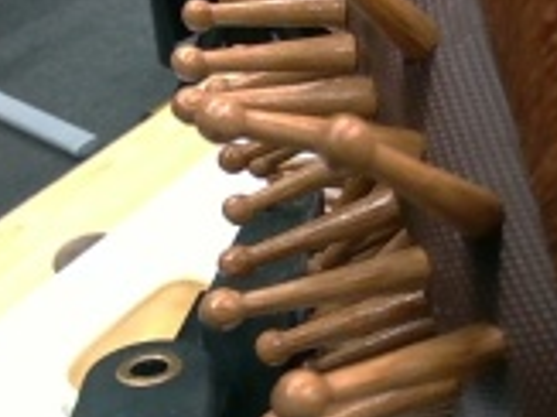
<question>Along the viewing direction, how far away is the spot at pixel (x=486, y=217)?</question>
<answer>7.0 cm</answer>
<question>Which has the larger depth value, the spot at pixel (x=93, y=186) or the spot at pixel (x=507, y=182)?</question>
<answer>the spot at pixel (x=93, y=186)</answer>
<question>Which of the spot at pixel (x=117, y=76) and the spot at pixel (x=42, y=223) is at the greater distance from the camera?</question>
<answer>the spot at pixel (x=117, y=76)</answer>
